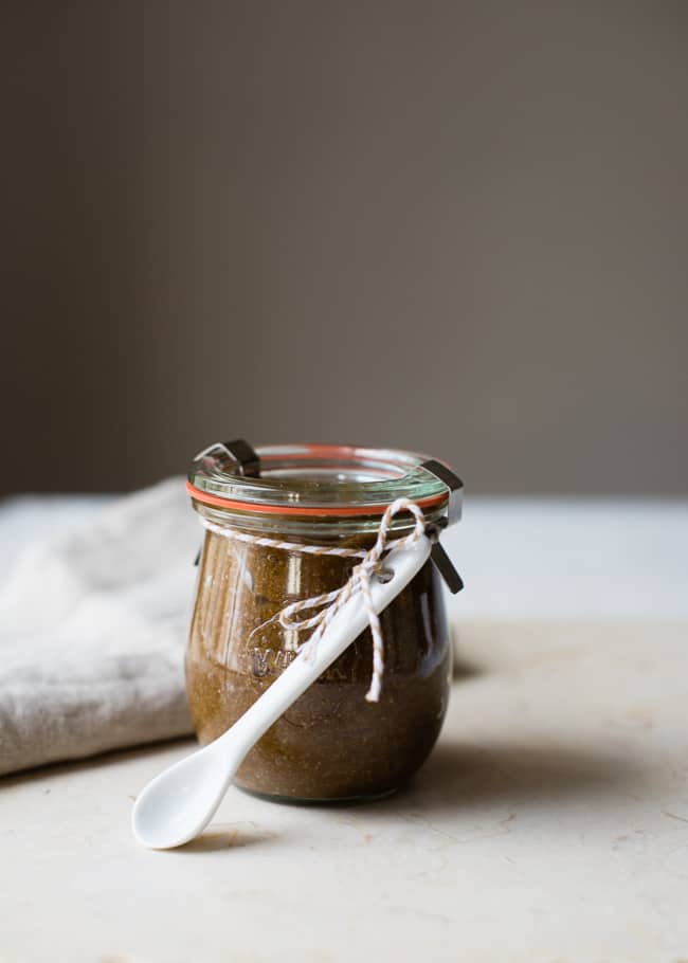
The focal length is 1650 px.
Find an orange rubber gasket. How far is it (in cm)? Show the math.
Location: (305, 509)
Endpoints: (186, 490), (445, 501)
Size in the image = sqrt((445 - 186)**2 + (501 - 490)**2) = 259 px
Real size ~ 6.6 cm
Depth = focal length * real size / size in the image = 1650 * 6.6 / 259 = 42.0 cm
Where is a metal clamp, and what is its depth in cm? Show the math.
Location: (450, 485)
Endpoints: (434, 458), (459, 518)
Size in the image = sqrt((459 - 434)**2 + (518 - 458)**2) = 65 px
Real size ~ 1.7 cm
Depth = focal length * real size / size in the image = 1650 * 1.7 / 65 = 43.2 cm
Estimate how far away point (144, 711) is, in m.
0.492
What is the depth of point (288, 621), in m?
0.425
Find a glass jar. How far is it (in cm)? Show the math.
Location: (278, 578)
Endpoints: (288, 448), (342, 797)
Size in the image = sqrt((342 - 288)**2 + (797 - 448)**2) = 353 px
Real size ~ 9.3 cm
Depth = focal length * real size / size in the image = 1650 * 9.3 / 353 = 43.5 cm
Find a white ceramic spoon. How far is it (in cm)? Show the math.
Location: (224, 756)
Endpoints: (142, 845), (428, 540)
Size in the image = sqrt((428 - 142)**2 + (845 - 540)**2) = 418 px
Real size ~ 10.7 cm
Depth = focal length * real size / size in the image = 1650 * 10.7 / 418 = 42.2 cm
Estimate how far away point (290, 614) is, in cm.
42.5
